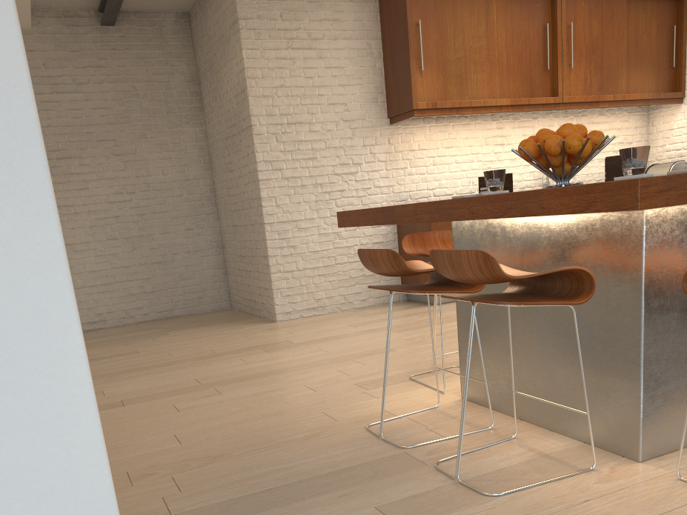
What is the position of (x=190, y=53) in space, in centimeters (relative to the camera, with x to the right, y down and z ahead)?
(-158, -205, 712)

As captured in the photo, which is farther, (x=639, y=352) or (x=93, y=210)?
(x=93, y=210)

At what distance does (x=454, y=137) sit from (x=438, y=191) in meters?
0.54

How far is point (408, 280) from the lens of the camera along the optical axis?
6313 mm

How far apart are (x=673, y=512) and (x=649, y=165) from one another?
22.2 ft

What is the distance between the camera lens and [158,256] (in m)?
6.97

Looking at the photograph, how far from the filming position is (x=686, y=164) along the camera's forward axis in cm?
735

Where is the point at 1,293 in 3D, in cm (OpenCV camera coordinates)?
(-61, 6, 116)

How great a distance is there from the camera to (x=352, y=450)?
2.47 m

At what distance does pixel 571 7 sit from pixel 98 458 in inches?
261

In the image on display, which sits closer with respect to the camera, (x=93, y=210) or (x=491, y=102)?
(x=491, y=102)

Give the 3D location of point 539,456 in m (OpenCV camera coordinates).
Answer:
(0.70, 0.70, 2.23)

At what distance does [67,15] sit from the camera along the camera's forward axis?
663 cm

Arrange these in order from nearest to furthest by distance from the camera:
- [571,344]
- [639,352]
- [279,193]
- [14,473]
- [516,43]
[14,473]
[639,352]
[571,344]
[279,193]
[516,43]

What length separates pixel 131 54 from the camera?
22.6 ft

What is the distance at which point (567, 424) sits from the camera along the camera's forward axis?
2.39m

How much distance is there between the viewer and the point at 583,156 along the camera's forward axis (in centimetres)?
245

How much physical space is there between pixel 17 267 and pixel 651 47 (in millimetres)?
7395

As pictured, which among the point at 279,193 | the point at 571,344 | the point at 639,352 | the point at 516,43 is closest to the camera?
the point at 639,352

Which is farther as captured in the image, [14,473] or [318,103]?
[318,103]

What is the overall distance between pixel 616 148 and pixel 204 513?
6878 millimetres

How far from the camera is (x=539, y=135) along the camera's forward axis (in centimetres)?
256

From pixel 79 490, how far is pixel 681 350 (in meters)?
1.90
